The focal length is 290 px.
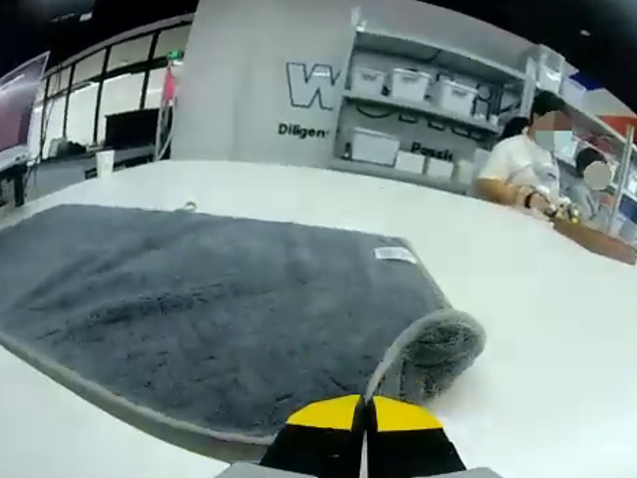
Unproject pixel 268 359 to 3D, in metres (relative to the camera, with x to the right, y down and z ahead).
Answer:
(-0.032, 0.072, 0.163)

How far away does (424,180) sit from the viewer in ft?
7.533

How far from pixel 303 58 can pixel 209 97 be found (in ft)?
3.234

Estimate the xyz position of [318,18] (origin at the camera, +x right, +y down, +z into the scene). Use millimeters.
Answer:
(-84, -2213, 2272)

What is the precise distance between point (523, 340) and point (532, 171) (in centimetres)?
126.0

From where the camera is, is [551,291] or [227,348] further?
[551,291]

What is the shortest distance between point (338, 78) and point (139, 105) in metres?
2.729

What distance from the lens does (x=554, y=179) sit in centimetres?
104.7

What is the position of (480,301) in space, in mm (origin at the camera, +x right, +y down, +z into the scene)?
(172, 65, 268)

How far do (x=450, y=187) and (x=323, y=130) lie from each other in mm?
1299

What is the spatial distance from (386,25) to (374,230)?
9.123 ft

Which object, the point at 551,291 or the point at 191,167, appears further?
the point at 191,167

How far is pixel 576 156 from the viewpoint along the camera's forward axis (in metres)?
1.278

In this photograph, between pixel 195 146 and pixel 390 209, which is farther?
pixel 195 146

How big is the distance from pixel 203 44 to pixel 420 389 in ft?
10.633

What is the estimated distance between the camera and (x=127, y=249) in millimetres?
283

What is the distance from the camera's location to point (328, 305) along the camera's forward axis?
22.7 centimetres

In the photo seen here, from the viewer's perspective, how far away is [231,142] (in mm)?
2665

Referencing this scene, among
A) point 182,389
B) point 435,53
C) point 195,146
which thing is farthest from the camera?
point 195,146

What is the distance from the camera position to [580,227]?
0.684m

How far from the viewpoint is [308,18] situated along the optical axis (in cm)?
227.2

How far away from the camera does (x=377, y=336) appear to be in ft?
0.636

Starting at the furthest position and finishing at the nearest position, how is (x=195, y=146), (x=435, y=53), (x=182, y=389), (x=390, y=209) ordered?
(x=195, y=146)
(x=435, y=53)
(x=390, y=209)
(x=182, y=389)
